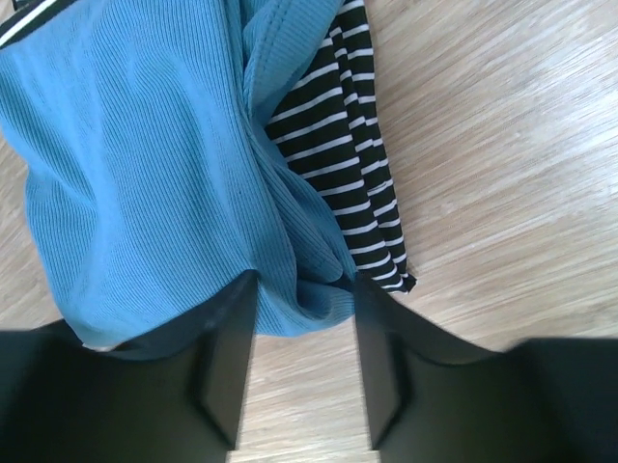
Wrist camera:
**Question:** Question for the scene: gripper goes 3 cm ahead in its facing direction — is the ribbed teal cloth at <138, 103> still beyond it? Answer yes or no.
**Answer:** yes

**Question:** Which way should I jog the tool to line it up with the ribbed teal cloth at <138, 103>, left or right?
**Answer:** left

